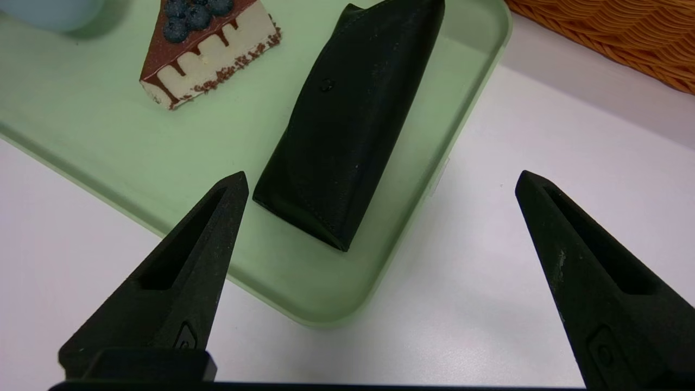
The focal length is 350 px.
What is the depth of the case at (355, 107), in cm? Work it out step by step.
True size ≈ 6.8 cm
Edges: (304, 84), (401, 129)
Size in the image = √((401 - 304)² + (129 - 84)²) = 107 px
Depth = focal length × true size / size in the image = 350 × 6.8 / 107 = 22.2 cm
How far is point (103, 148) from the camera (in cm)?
24.9
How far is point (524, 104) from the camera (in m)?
0.250
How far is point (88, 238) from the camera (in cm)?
23.5
